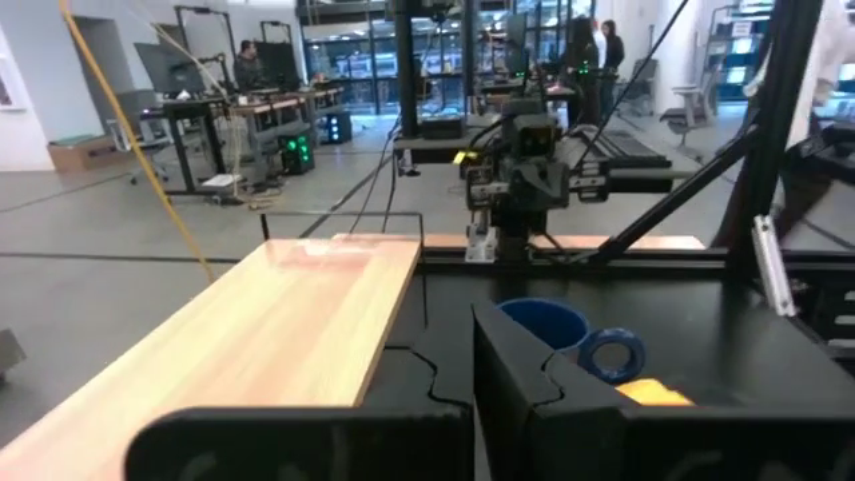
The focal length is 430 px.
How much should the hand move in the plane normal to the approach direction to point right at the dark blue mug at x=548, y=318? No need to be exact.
Right by 12 cm, down by 19 cm
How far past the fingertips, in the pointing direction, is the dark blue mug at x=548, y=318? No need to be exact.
33 cm
